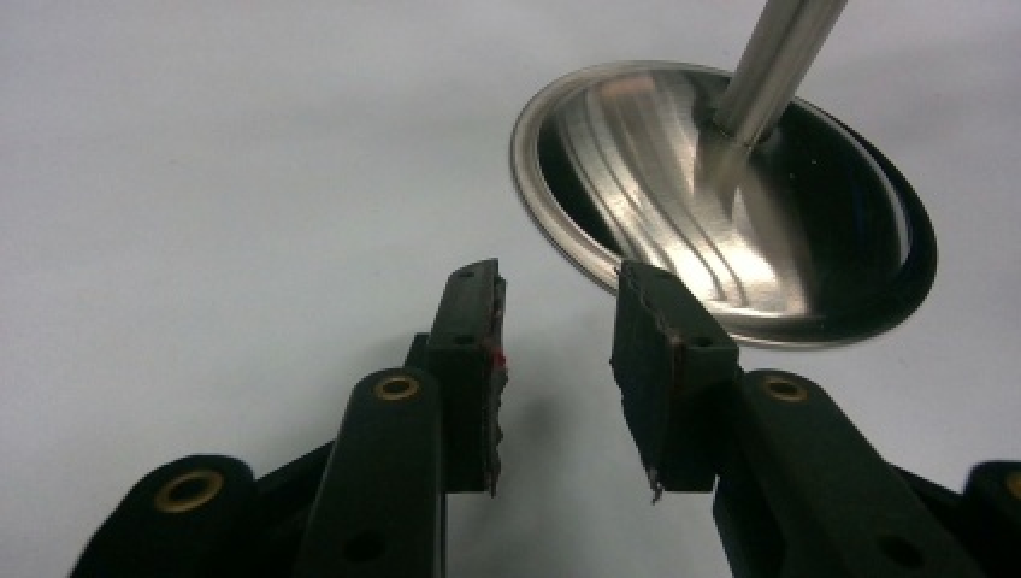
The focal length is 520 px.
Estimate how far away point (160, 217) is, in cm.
15.0
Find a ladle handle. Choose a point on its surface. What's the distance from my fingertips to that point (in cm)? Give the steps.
Where the fingertips would meet: pixel (557, 299), depth ≈ 11.2 cm
Ladle handle: pixel (793, 27), depth ≈ 14.2 cm
Ahead = object depth - fingertip depth = 14.2 - 11.2 = 3.0 cm
Right of the fingertips ≈ 6.8 cm
Down from the fingertips ≈ -7.4 cm
Distance = sqrt(ahead^2 + right^2 + down^2) = sqrt(3.0^2 + 6.8^2 + (-7.4)^2) = 10.5 cm
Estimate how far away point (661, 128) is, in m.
0.189
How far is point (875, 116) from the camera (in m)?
0.227
